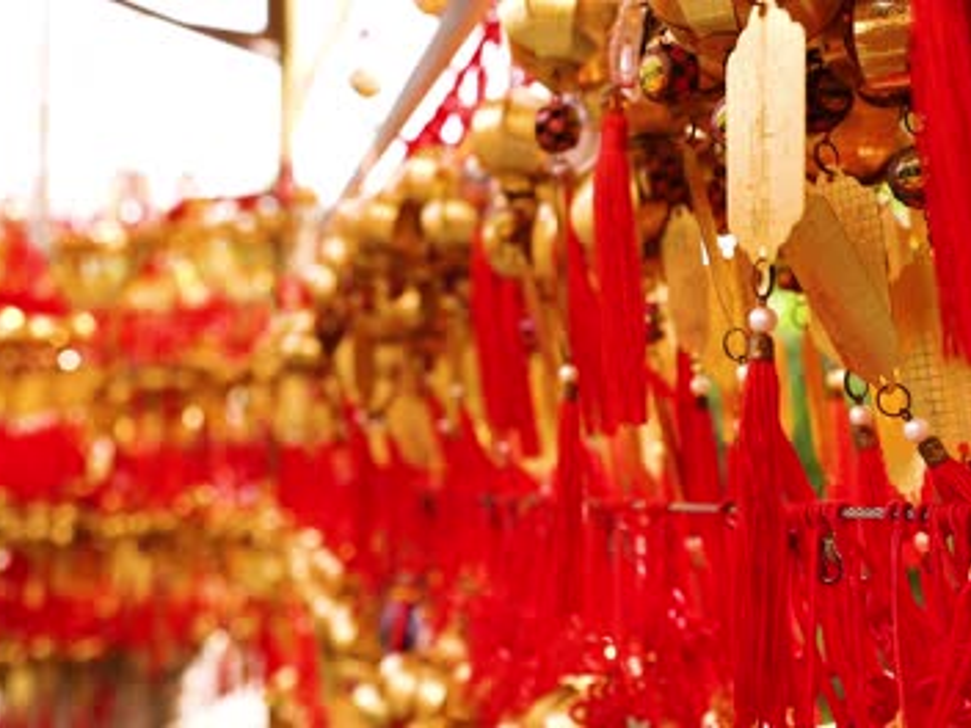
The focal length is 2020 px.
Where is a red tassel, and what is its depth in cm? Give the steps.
Pixel: (619, 274)
Edge pixels: (611, 111), (627, 423)
Span in the image = sqrt((627 - 611)^2 + (423 - 111)^2) = 312 px
Actual span: about 8.6 cm
Depth = focal length * actual span / span in the image = 2020 * 8.6 / 312 = 55.7 cm
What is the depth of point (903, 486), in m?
0.546
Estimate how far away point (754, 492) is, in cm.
49.4
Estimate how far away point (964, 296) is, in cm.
42.1
